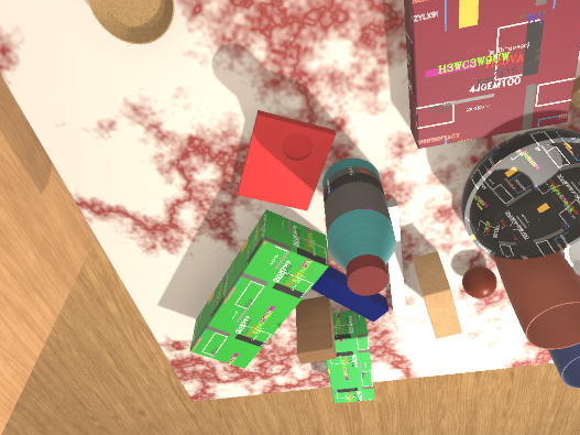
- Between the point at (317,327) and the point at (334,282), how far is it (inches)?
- 2.1 in
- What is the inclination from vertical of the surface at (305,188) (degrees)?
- 90°
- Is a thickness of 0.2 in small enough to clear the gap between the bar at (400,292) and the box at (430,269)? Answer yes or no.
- Yes
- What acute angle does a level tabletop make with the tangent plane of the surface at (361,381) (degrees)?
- 0°
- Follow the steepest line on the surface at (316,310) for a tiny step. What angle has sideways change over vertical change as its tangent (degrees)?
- 0°
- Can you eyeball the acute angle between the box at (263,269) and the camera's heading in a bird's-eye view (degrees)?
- 28°
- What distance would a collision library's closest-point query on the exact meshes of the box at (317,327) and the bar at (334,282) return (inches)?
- 0.4 in
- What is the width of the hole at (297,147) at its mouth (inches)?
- 1.1 in
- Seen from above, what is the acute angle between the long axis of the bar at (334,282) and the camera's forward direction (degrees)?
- 54°
